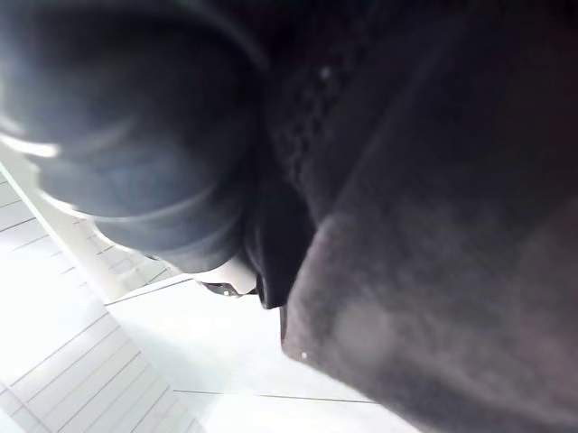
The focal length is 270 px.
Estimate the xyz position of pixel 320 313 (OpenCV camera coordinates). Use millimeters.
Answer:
(10, 22, 69)

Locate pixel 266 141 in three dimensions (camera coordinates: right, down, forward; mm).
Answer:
(-4, -20, 63)

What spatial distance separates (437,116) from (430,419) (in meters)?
0.068

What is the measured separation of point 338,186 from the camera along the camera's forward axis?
5.5 centimetres

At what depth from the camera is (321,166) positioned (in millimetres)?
56

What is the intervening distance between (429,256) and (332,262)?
0.066ft

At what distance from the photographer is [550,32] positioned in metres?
0.035

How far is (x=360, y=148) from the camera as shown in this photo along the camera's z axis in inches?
1.98

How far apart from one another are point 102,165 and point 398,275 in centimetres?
7.0

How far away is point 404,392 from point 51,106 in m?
0.096

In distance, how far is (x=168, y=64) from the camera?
0.166ft

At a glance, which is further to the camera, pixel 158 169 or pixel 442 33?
pixel 158 169

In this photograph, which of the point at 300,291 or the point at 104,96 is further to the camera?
the point at 300,291

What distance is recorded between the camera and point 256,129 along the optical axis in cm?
6.6

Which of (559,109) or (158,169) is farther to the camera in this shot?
(158,169)

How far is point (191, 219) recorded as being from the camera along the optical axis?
74mm

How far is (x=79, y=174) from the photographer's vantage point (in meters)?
0.064

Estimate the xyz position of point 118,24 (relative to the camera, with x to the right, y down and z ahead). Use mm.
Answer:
(-27, -34, 45)

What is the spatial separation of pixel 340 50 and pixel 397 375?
0.068 m

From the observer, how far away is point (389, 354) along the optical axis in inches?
2.39

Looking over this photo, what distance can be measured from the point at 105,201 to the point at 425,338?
0.261ft
